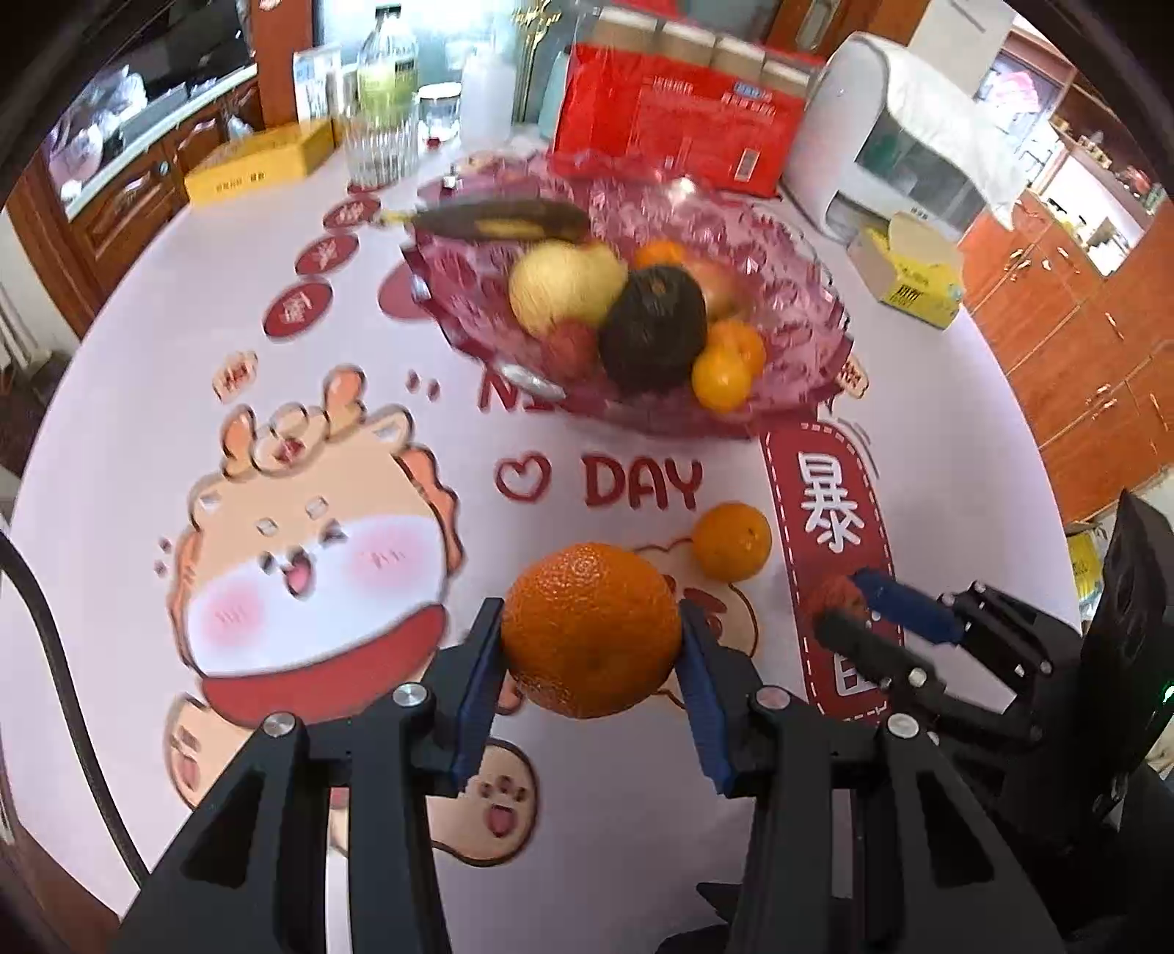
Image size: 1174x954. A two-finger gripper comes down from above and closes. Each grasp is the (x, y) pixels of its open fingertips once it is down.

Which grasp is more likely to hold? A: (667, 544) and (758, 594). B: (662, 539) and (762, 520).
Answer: B

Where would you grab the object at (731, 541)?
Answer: [[648, 547], [783, 545]]

